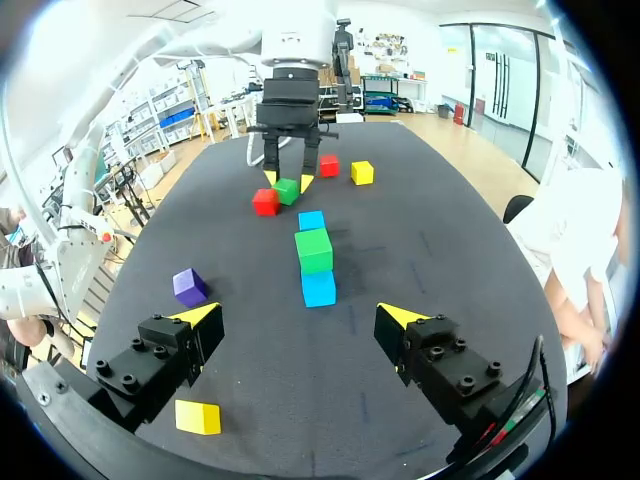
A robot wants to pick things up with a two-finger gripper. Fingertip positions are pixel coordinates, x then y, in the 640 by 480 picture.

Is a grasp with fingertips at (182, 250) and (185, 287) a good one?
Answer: No

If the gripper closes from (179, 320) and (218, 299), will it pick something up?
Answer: No

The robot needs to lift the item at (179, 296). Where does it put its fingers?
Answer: [[176, 307], [213, 287]]

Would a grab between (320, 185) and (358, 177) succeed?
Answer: No

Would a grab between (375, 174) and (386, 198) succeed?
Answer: No

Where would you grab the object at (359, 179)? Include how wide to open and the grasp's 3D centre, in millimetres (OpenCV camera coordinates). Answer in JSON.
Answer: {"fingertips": [[348, 178], [375, 175]], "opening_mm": 51, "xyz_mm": [98, -98, 356]}

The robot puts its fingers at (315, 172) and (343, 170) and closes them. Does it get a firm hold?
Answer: Yes

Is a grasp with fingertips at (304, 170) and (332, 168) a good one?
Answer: No

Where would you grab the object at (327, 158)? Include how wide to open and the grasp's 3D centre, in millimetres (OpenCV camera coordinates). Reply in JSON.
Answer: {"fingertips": [[315, 170], [343, 168]], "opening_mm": 54, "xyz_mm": [45, -119, 385]}

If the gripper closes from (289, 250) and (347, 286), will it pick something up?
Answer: Yes

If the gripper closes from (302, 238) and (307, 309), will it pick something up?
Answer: Yes

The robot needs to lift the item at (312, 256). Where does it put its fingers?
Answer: [[290, 274], [342, 267]]

